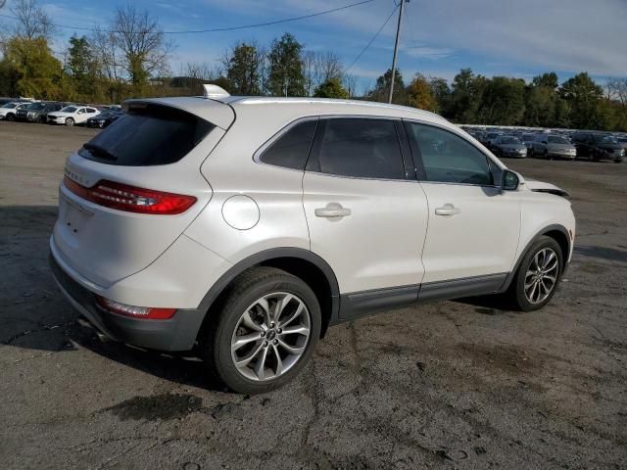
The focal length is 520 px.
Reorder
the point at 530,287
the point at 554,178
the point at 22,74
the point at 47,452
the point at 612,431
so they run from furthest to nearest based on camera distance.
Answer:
the point at 22,74
the point at 554,178
the point at 530,287
the point at 612,431
the point at 47,452

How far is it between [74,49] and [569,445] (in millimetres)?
75146

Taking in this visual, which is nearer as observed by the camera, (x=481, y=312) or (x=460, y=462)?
(x=460, y=462)

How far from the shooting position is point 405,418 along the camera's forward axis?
3.09 meters

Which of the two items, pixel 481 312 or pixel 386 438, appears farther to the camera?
pixel 481 312

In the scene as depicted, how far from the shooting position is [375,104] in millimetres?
3975

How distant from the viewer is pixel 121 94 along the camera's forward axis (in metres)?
62.5

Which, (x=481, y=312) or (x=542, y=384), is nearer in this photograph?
(x=542, y=384)

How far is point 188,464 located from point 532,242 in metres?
3.58

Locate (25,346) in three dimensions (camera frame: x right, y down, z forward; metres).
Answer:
(-2.03, 0.78, 3.65)

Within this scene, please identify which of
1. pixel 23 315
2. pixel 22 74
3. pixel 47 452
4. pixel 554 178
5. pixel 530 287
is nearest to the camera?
pixel 47 452

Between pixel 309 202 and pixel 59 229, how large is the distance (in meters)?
1.73

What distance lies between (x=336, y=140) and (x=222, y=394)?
5.98 feet

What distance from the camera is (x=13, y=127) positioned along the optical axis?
31500 mm

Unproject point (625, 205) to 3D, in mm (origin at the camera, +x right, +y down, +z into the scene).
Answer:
(8778, -841, 14547)

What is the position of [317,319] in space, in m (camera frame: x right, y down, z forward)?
(0.03, 0.56, 3.40)

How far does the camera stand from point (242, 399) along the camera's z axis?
10.5ft

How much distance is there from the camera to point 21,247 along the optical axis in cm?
580

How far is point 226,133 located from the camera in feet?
10.1

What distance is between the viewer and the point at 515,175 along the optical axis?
14.6 ft

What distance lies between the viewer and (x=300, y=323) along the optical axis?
3375mm

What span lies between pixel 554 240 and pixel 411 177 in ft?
6.79

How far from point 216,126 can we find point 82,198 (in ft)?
2.99
